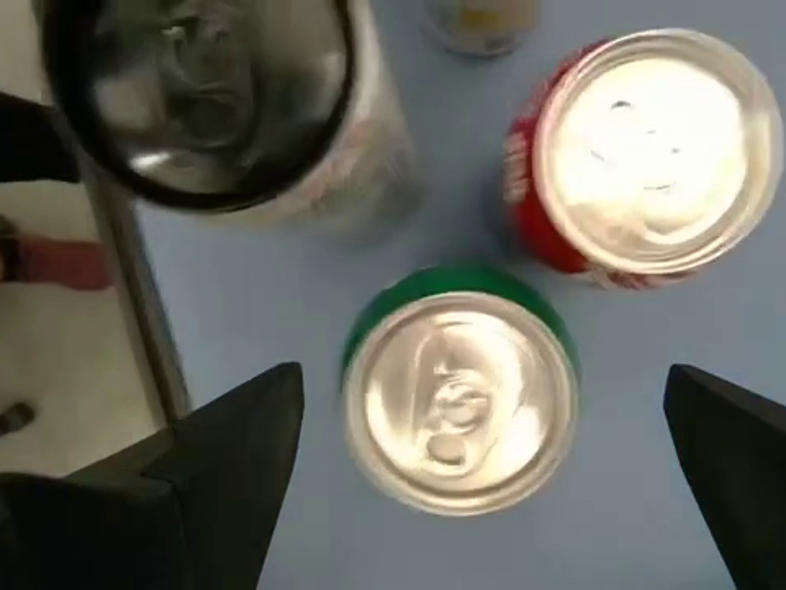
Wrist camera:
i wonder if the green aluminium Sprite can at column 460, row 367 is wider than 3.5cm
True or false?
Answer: True
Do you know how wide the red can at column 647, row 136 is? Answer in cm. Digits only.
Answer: 6.1
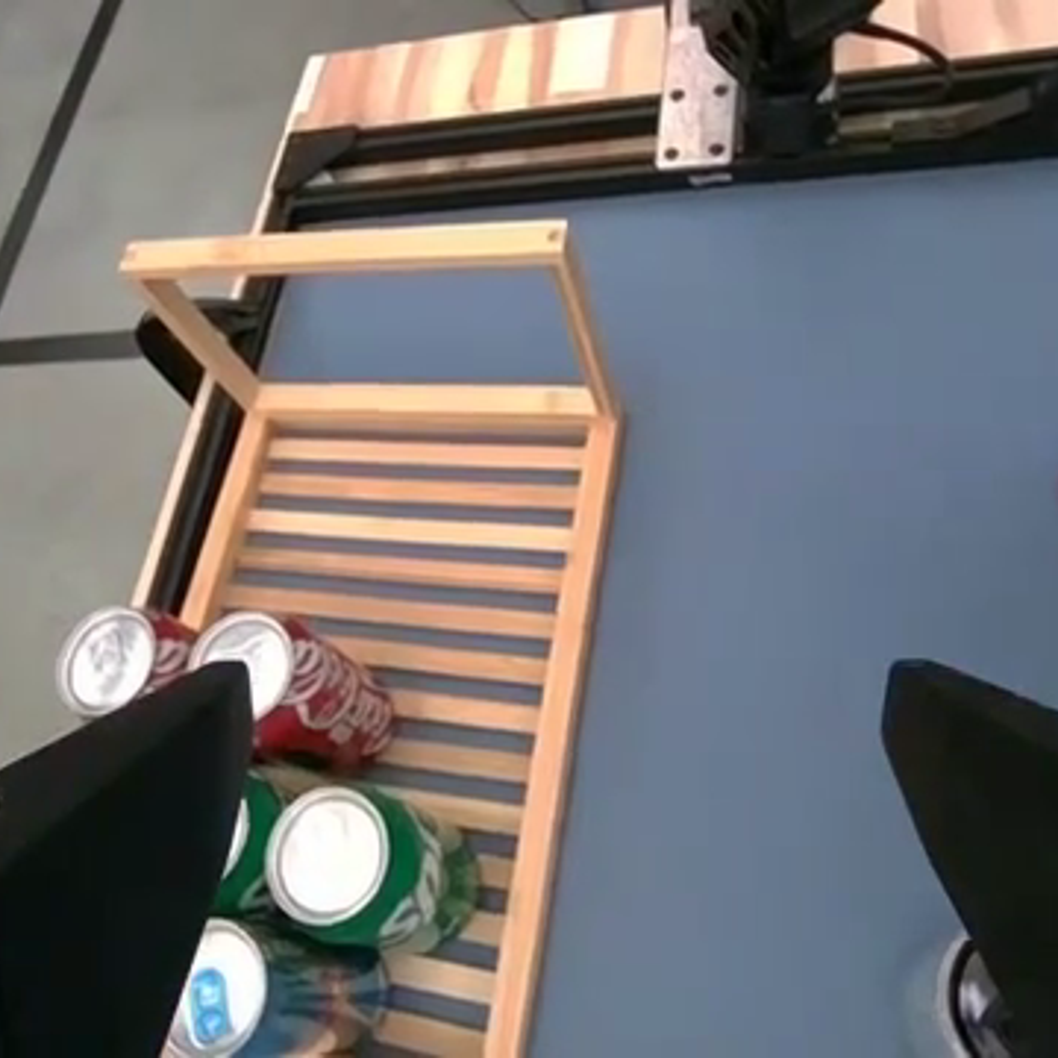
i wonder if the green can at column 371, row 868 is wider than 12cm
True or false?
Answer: False
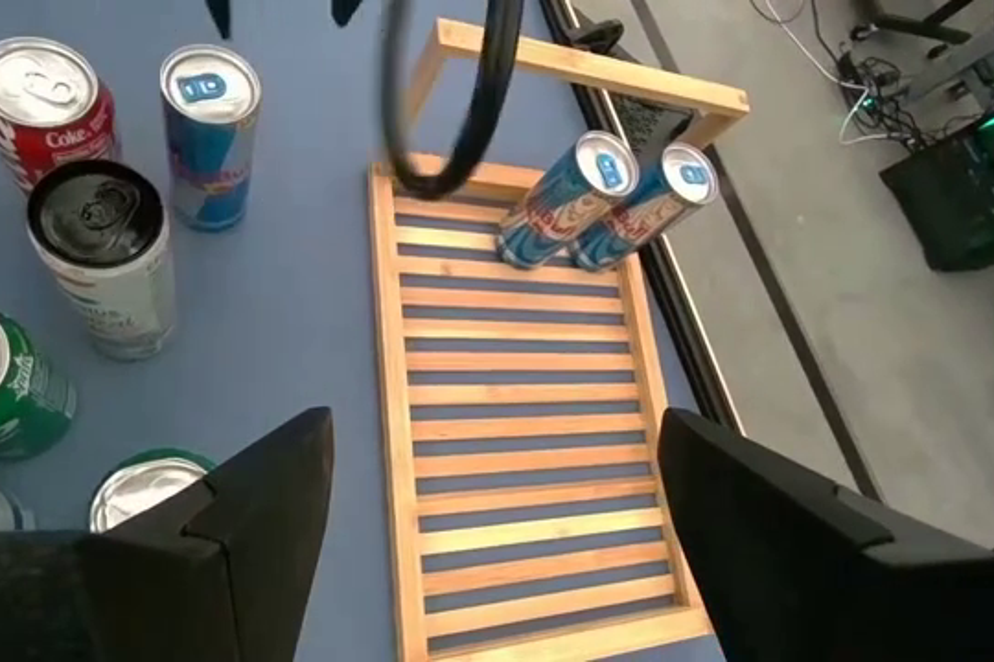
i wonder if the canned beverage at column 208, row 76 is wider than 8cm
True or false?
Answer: False
